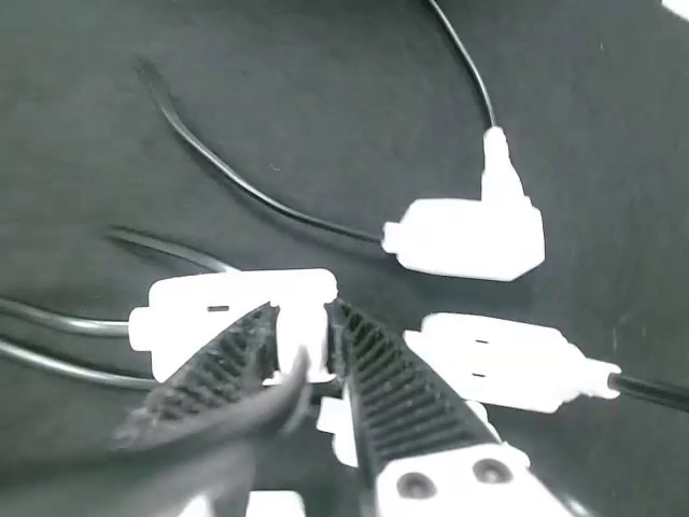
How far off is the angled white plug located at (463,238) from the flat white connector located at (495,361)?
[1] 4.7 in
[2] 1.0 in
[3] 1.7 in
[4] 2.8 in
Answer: 3
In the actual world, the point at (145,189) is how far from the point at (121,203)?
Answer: 0.4 in
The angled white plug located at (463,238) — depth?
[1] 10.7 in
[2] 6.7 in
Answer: 2
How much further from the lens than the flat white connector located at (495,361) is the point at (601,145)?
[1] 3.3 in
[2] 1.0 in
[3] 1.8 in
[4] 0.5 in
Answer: 3
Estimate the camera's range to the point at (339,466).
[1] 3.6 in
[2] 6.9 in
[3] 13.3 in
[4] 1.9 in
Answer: 2
